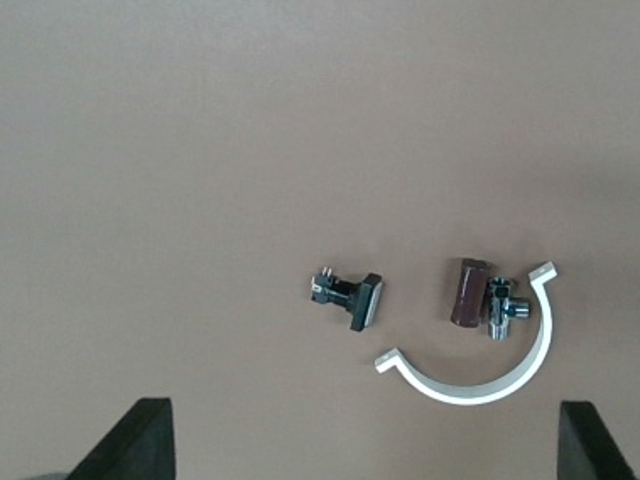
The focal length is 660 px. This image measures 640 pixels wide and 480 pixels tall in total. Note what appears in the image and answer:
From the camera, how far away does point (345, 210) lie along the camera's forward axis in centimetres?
63.7

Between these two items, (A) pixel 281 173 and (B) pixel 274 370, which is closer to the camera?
(A) pixel 281 173

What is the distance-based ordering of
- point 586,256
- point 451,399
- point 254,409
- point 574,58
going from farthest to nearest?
1. point 254,409
2. point 451,399
3. point 586,256
4. point 574,58

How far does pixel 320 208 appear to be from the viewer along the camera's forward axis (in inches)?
25.21

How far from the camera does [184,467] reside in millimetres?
738

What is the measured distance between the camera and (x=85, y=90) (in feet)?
2.12

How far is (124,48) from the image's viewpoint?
0.63 m

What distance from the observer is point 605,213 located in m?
0.60

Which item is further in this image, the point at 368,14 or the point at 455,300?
the point at 455,300

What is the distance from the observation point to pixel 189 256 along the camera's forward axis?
67.4cm

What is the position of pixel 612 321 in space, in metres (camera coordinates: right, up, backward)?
(0.289, -0.082, -0.624)

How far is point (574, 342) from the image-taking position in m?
0.64

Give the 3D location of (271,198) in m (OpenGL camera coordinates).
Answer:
(-0.046, 0.041, -0.645)

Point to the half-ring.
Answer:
[478,396]

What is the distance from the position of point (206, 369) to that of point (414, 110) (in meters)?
0.34

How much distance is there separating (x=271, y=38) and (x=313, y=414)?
38.1 cm

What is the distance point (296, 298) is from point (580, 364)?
0.29 meters

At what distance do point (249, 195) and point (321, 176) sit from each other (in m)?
0.07
